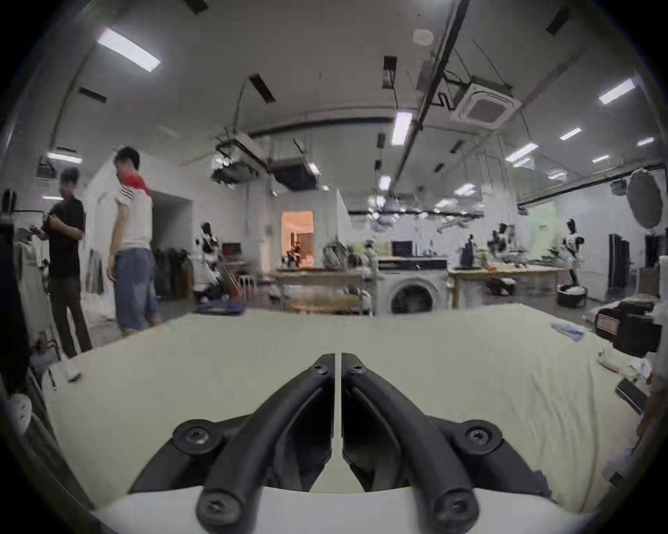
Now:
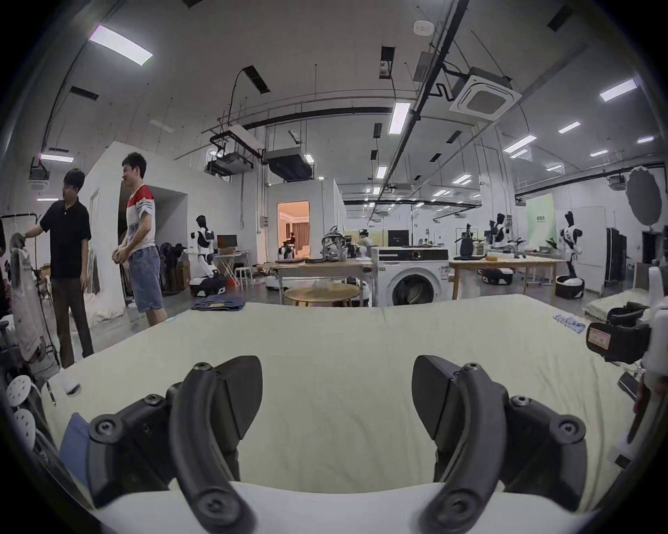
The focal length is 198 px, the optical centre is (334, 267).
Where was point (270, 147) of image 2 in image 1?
[275, 156]
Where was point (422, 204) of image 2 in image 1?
[425, 215]
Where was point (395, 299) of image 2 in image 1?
[395, 309]
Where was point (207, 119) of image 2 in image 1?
[213, 127]
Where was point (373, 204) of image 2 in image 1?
[377, 215]
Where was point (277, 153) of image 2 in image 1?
[282, 162]
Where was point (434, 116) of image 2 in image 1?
[436, 126]
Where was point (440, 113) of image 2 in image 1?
[442, 122]
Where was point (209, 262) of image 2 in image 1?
[213, 269]
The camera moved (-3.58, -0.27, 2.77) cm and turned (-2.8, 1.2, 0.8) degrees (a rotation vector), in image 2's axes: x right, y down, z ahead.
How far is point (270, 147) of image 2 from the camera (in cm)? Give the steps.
Match in image 1: (275, 156)
Lens distortion: too large to triangulate
Depth ≈ 581.7 cm
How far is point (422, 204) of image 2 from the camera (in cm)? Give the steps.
Match in image 1: (425, 215)
Lens distortion: too large to triangulate
Depth ≈ 772.0 cm
